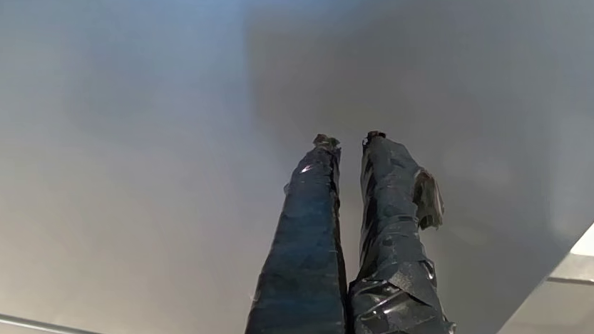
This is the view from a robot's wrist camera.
The z-distance from the camera to pixel (x=118, y=216) is 228 millimetres.
Of pixel (x=423, y=1) and the grey panel at (x=46, y=147), the one farther from the camera is the grey panel at (x=46, y=147).
Relative to the camera, pixel (x=232, y=298) sits at a depth of 263 millimetres.
